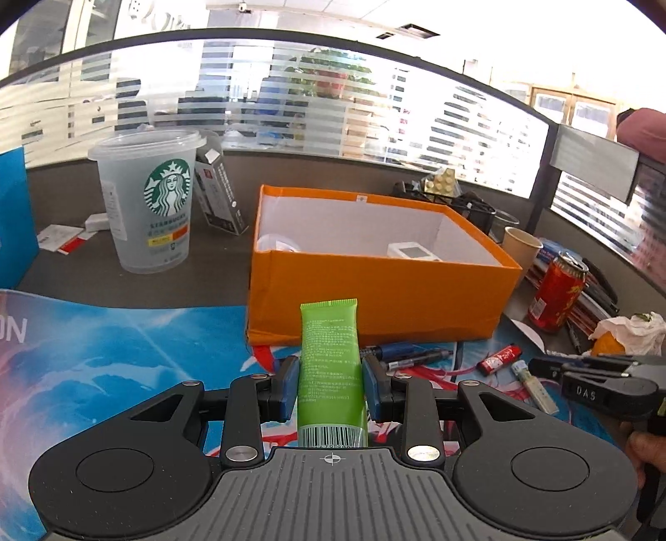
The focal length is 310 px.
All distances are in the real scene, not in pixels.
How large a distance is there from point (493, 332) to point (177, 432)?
401 mm

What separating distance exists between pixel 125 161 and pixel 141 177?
2.9cm

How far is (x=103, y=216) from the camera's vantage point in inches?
17.53

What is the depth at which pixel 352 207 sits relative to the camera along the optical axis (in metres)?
0.436

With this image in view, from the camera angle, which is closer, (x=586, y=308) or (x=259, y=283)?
(x=259, y=283)

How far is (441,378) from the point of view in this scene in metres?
0.296

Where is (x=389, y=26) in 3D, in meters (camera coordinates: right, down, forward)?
(0.869, -4.091, 3.535)

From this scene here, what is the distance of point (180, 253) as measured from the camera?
1.287 feet

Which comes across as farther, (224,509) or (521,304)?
(521,304)

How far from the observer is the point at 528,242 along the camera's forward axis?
0.487 meters

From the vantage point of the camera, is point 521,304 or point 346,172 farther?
point 346,172

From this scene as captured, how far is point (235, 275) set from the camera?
1.302 feet

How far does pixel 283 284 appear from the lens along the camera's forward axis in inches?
10.23

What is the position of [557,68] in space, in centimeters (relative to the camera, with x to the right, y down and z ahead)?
(326.4, -319.8, 276.3)

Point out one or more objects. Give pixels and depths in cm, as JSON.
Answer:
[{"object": "green tube", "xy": [331, 353], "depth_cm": 13.5}, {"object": "orange box", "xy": [374, 287], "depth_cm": 27.5}]

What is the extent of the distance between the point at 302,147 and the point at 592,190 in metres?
0.630

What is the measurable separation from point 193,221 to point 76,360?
0.346m

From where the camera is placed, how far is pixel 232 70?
1.300 feet
